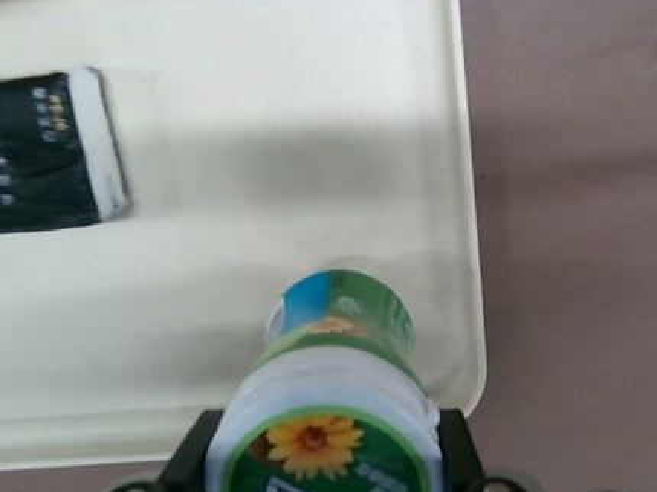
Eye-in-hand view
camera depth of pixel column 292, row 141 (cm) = 22.3
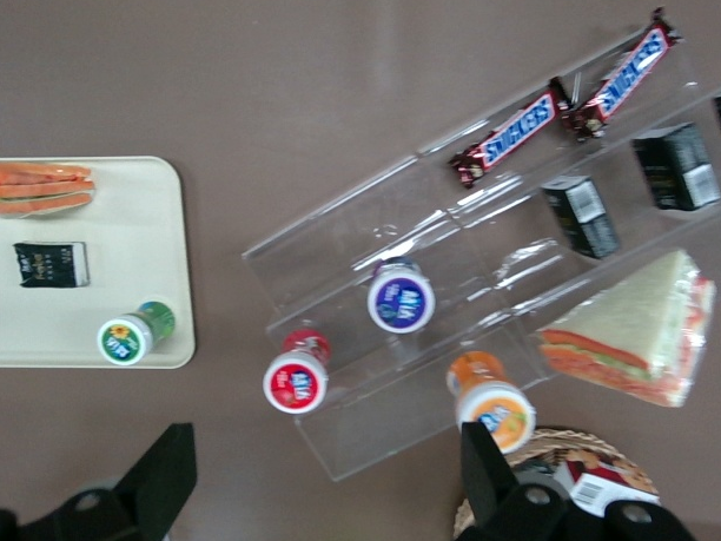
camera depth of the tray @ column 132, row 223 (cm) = 55.4
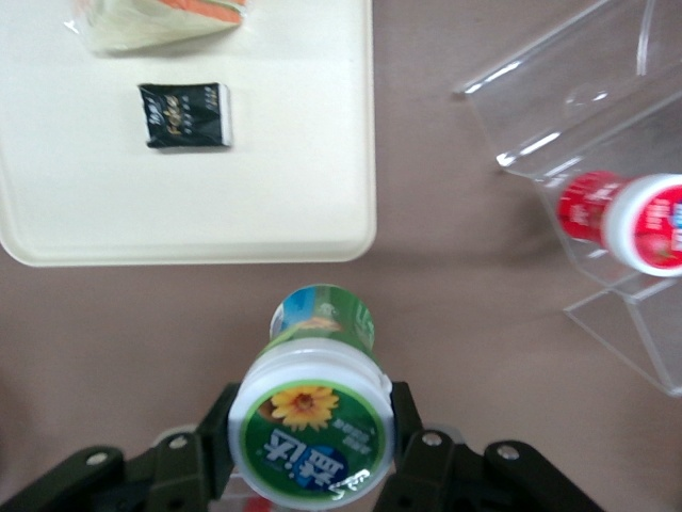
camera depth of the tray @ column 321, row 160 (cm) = 38.3
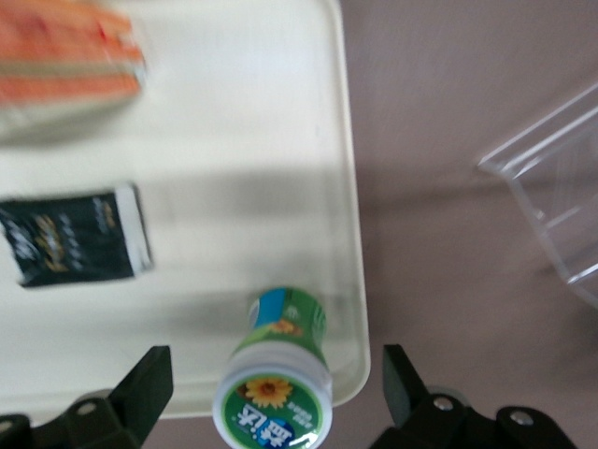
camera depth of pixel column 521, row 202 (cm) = 21.4
